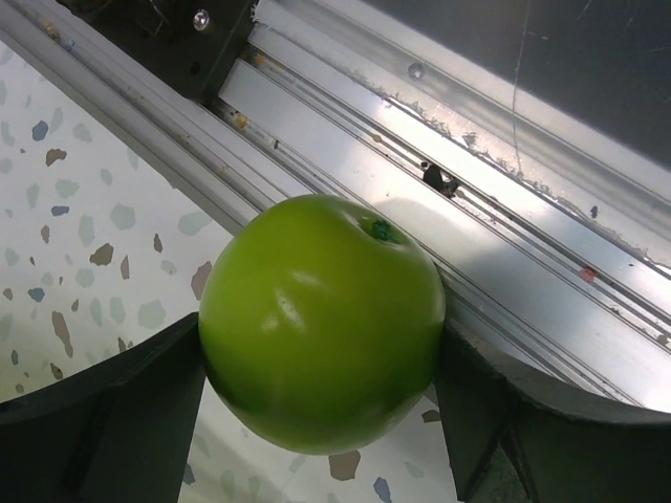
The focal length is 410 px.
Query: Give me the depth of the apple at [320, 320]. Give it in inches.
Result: Somewhere near 4.0 in.
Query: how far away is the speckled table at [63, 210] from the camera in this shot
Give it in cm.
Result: The depth is 24.9 cm.
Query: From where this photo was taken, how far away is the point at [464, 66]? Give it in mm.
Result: The depth is 158 mm.
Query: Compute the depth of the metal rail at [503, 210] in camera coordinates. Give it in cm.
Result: Approximately 15.4 cm.
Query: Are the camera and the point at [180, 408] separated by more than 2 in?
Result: Yep
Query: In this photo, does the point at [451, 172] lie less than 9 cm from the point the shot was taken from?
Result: Nope
